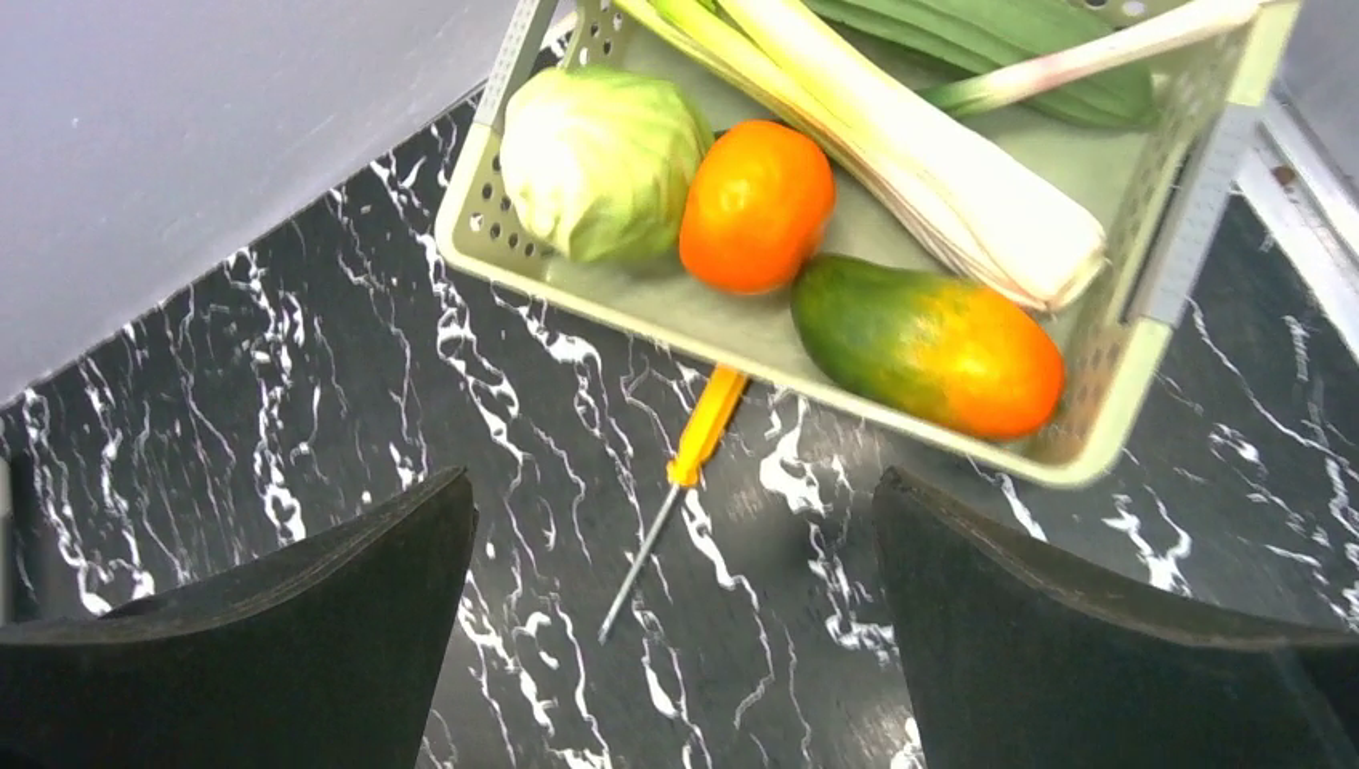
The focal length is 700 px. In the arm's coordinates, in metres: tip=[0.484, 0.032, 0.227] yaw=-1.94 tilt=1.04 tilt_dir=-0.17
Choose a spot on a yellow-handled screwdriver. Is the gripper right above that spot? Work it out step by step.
Yellow-handled screwdriver: at (720, 399)
Where the gripper would land: (803, 483)
Error right in the picture ≈ -0.037 m
Error up in the picture ≈ 0.041 m
Picture right, in the arm's axes = (cos(yaw), sin(yaw)) = (cos(-1.94), sin(-1.94)) = (-0.361, -0.933)
Picture up, in the arm's axes = (-sin(yaw), cos(yaw)) = (0.933, -0.361)
Move = error right × picture right + error up × picture up = -0.037 × (-0.361, -0.933) + 0.041 × (0.933, -0.361) = (0.052, 0.020) m
New position = tip + move = (0.484, 0.032) + (0.052, 0.020) = (0.536, 0.052) m
Length of the move = √(0.052² + 0.020²) = 0.056 m
Lined up (within 0.02 m)? 0.056 ≥ 0.02, so no
